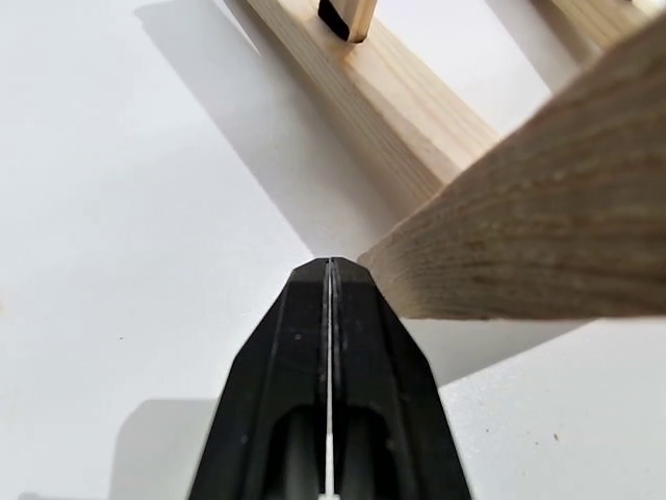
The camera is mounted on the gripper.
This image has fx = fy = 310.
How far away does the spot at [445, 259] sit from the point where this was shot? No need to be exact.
6 centimetres.
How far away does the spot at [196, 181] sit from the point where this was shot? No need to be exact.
14 centimetres.
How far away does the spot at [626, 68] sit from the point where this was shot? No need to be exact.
3 centimetres.
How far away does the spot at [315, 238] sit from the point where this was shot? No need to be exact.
14 centimetres.
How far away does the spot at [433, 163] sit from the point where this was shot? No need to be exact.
11 centimetres.
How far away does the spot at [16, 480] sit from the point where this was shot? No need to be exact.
10 centimetres.
